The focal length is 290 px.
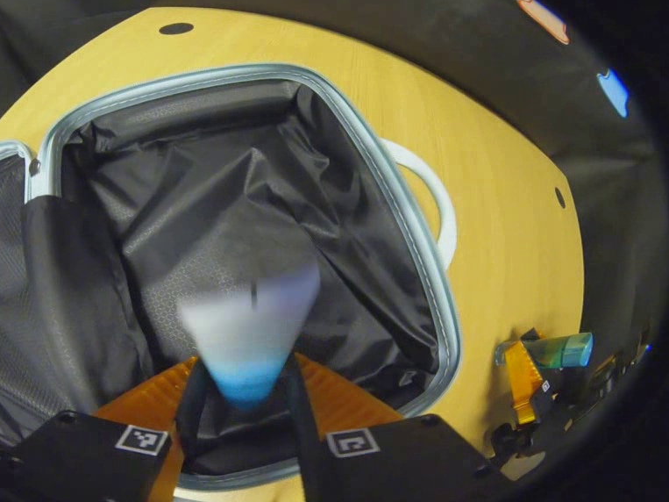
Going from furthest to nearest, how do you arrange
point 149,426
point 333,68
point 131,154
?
point 333,68 → point 131,154 → point 149,426

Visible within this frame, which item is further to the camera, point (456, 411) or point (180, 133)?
point (456, 411)

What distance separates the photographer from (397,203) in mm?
193

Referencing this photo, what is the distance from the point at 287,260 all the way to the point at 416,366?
142mm

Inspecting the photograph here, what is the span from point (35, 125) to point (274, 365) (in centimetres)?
35.1

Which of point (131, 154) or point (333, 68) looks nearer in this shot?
point (131, 154)

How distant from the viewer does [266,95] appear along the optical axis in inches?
7.87

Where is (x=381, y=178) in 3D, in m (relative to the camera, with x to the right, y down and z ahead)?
(0.036, -0.058, 0.195)

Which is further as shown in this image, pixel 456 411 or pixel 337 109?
pixel 456 411

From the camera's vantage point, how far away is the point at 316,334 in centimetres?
20.7

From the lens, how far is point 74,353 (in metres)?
0.08

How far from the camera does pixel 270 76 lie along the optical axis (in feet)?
0.62

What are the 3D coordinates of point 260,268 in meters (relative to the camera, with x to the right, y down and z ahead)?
(-0.055, 0.015, 0.204)

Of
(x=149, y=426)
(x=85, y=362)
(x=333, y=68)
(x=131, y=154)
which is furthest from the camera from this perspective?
(x=333, y=68)

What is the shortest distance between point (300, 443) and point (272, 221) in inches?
7.12

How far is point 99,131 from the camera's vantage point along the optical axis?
0.13 m

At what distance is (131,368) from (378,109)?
38.9cm

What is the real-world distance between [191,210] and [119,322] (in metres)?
0.11

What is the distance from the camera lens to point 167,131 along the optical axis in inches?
6.97

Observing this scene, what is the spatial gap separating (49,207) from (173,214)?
0.318 feet

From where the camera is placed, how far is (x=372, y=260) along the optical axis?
212 millimetres

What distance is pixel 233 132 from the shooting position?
21.9 cm

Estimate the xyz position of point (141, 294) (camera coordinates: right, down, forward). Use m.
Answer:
(-0.132, 0.036, 0.159)
